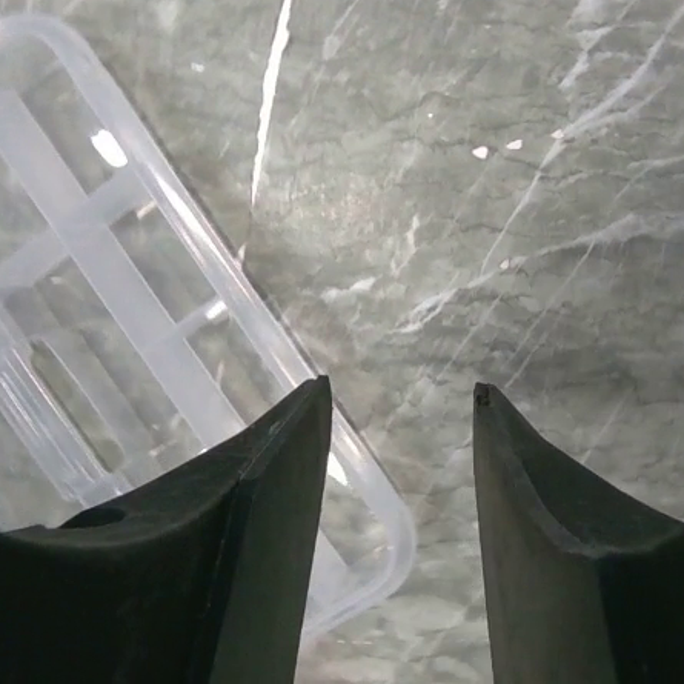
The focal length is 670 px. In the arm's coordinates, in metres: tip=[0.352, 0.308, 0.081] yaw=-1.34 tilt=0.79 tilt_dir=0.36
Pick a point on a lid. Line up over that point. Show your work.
Lid: pixel (25, 342)
Going straight down, the gripper lands at: (434, 350)
Gap right in the picture ≈ -0.143 m
Gap up in the picture ≈ 0.001 m
Picture right, in the arm's axes = (cos(yaw), sin(yaw)) = (cos(-1.34), sin(-1.34)) = (0.229, -0.973)
Picture up, in the arm's axes = (-sin(yaw), cos(yaw)) = (0.973, 0.229)
Move = gap right · picture right + gap up · picture up = -0.143 · (0.229, -0.973) + 0.001 · (0.973, 0.229) = (-0.032, 0.139) m
Target = tip + move = (0.352, 0.308) + (-0.032, 0.139) = (0.320, 0.447) m
Distance to move = √((-0.032)² + 0.139²) = 0.143 m
Lined up already (within 0.02 m)? 0.143 ≥ 0.02, so no
